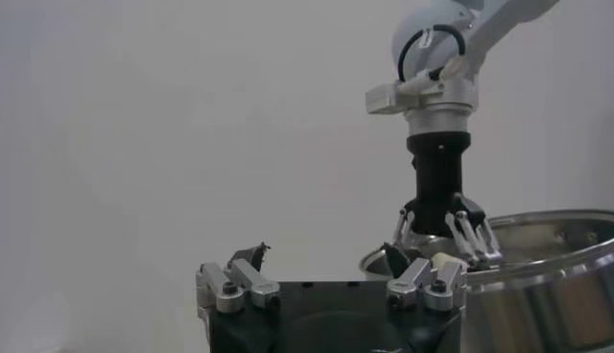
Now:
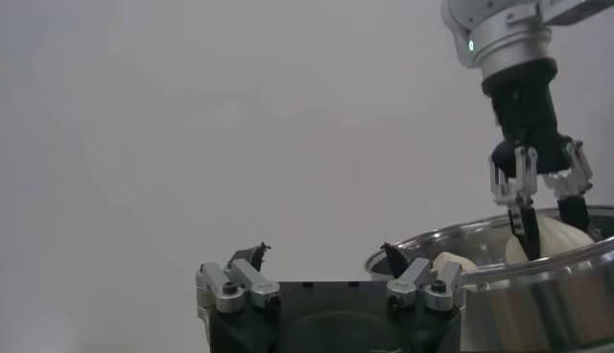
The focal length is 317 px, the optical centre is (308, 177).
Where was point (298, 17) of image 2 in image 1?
[300, 14]
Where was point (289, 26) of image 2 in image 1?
[290, 23]
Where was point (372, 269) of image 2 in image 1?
[367, 269]
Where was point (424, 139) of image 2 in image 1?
hidden
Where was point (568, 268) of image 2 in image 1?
[563, 271]
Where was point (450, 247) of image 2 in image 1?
[446, 247]
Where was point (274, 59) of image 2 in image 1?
[275, 56]
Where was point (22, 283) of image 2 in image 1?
[16, 275]
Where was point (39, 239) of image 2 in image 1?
[35, 231]
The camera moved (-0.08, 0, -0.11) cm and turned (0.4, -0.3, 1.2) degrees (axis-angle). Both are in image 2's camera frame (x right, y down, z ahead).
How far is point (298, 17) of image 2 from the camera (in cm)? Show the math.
In image 1: (300, 14)
Lens distortion: small
Without the rotation = (300, 14) rotated by (-0.4, 0.3, -1.2) degrees = (298, 17)
Parallax in x = 298 - 298 = 0 px, too small to triangulate
Estimated depth ~ 71.1 cm
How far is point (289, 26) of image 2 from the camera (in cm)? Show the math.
In image 1: (290, 23)
Lens distortion: small
Without the rotation = (290, 23) rotated by (-0.4, 0.3, -1.2) degrees = (289, 26)
Parallax in x = 289 - 289 = 0 px, too small to triangulate
Estimated depth ~ 70.9 cm
